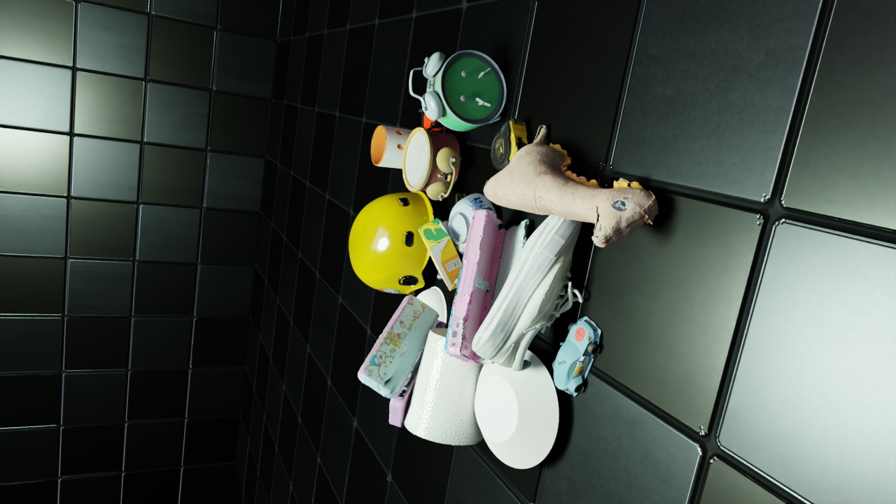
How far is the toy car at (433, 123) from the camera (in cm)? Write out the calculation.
Edges: (421, 114), (446, 129)
Real span ≈ 5.6 cm
Span in the image = √((446 − 421)² + (129 − 114)²) = 29 px
Focal length ≈ 640 px
Depth = focal length × real span ÷ span in the image = 640 × 5.6 ÷ 29 = 123.6 cm
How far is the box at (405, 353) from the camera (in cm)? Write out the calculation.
Edges: (437, 311), (389, 423)
Real span ≈ 21.3 cm
Span in the image = √((437 − 389)² + (423 − 311)²) = 122 px
Depth = focal length × real span ÷ span in the image = 640 × 21.3 ÷ 122 = 111.7 cm
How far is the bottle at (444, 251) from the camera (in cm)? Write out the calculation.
Edges: (445, 220), (450, 271)
Real span ≈ 9.5 cm
Span in the image = √((450 − 445)² + (271 − 220)²) = 51 px
Depth = focal length × real span ÷ span in the image = 640 × 9.5 ÷ 51 = 119.2 cm
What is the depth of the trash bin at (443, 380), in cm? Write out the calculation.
Edges: (443, 328), (443, 444)
Real span ≈ 19.0 cm
Span in the image = 444 − 328 = 116 px
Depth = focal length × real span ÷ span in the image = 640 × 19.0 ÷ 116 = 104.8 cm
